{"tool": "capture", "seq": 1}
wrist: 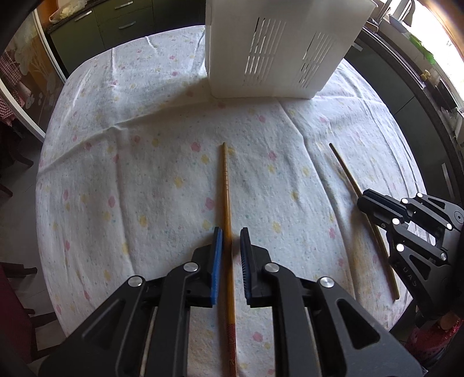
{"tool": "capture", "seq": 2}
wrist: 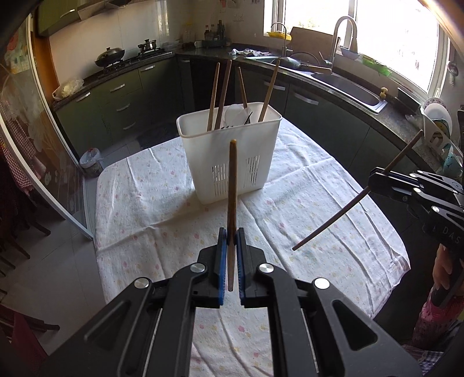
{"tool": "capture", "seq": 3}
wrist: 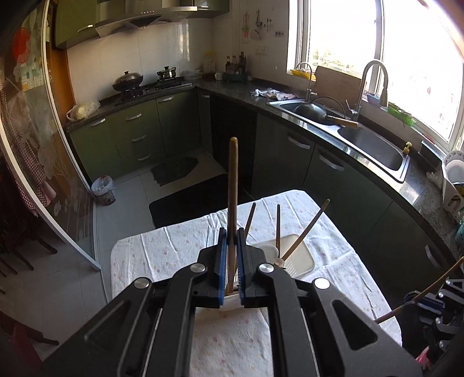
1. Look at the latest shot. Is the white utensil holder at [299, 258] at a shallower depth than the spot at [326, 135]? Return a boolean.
True
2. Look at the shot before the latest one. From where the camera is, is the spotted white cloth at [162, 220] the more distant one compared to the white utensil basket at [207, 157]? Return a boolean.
True
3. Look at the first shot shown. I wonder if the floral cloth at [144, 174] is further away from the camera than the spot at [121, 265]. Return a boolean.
True
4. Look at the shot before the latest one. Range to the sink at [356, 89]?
The sink at [356, 89] sits about 71.2 cm away.
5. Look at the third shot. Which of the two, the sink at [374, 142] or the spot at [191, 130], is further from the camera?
The spot at [191, 130], I'd say.
